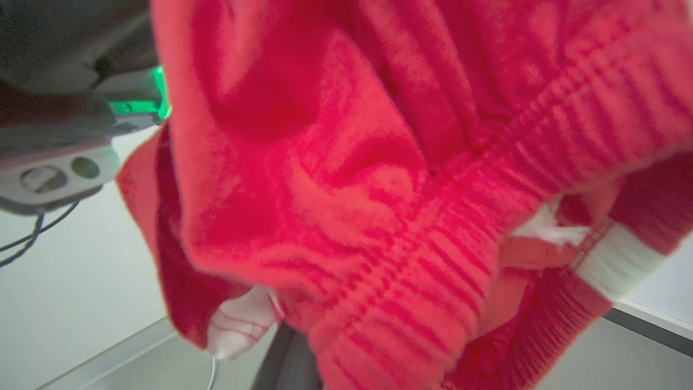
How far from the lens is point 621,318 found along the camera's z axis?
0.539 meters

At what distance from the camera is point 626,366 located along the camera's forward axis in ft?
1.512

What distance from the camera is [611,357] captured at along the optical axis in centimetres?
48.3

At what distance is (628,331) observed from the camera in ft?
1.685
